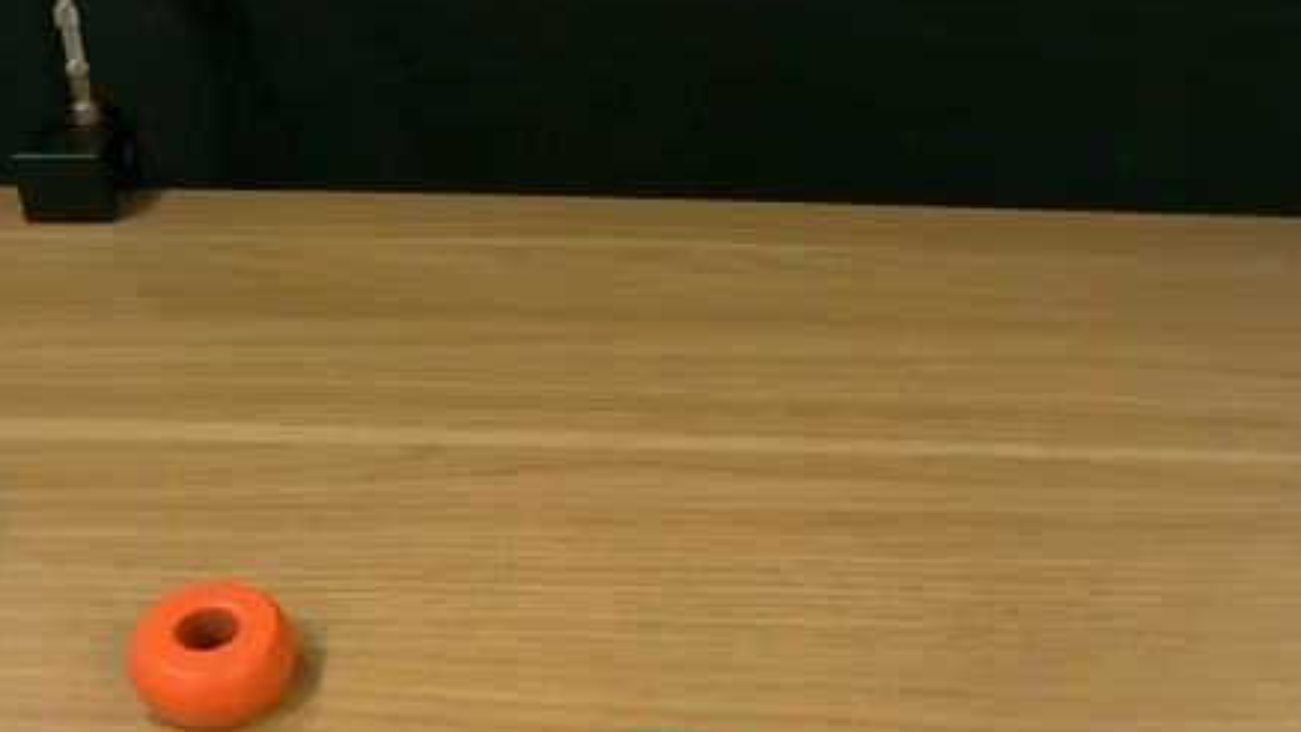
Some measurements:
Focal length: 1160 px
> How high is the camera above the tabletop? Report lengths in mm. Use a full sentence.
The camera is 229 mm above the tabletop.
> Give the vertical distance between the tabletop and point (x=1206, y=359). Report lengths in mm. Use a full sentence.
Measured up from the tabletop, point (x=1206, y=359) is at 0 mm.
